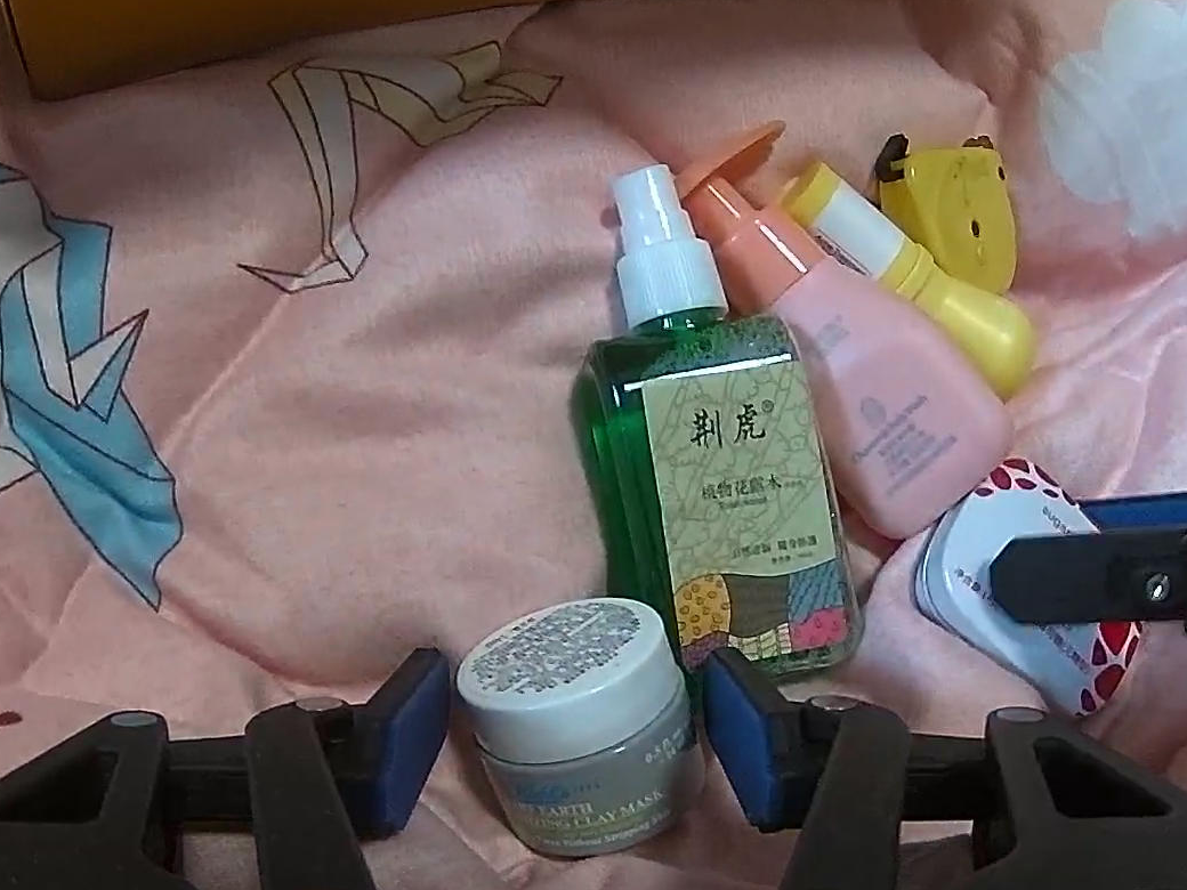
Operator: In this image, which is closer: the yellow bottle at 985,324 or the pink duvet at 174,397? Use a full sentence.
Robot: In this photo, of the yellow bottle at 985,324 and the pink duvet at 174,397, the one closer to the camera is the pink duvet.
Operator: How far away does the jar at 573,695 sit from the point where this was shot? Roughly is fine. Use a full sentence.
Robot: From the lens, the jar at 573,695 is about 124 mm away.
Operator: Quick check: width of the jar at 573,695? Roughly is fine. Use a full sentence.
Robot: The span of the jar at 573,695 from edge to edge is 35 mm.
